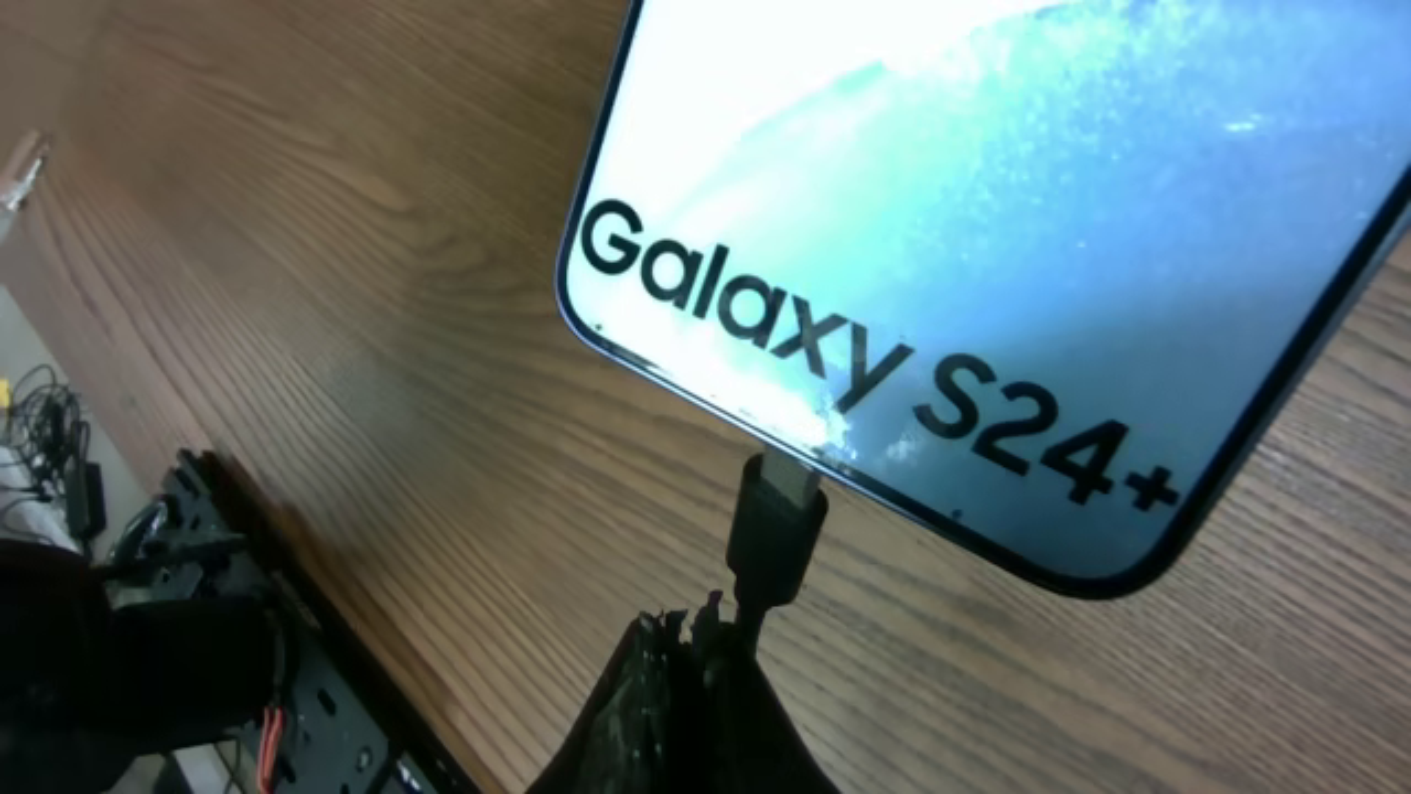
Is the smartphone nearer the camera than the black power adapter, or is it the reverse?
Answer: smartphone
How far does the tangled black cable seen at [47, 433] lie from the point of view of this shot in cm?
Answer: 224.5
